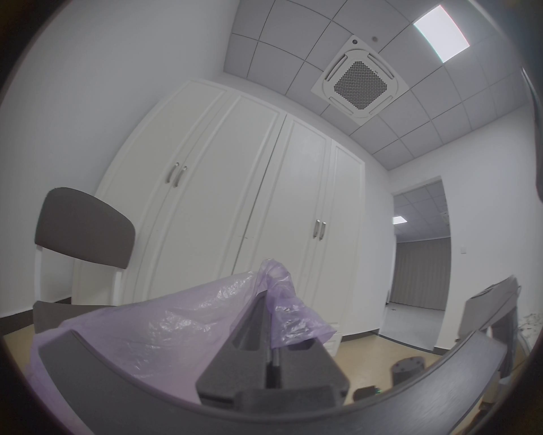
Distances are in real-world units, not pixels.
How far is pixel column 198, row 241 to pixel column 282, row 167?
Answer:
57.7 cm
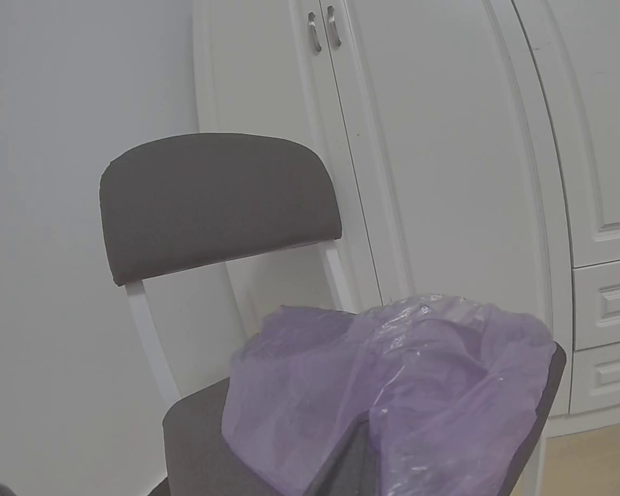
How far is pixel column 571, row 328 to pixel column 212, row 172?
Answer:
71.9 cm
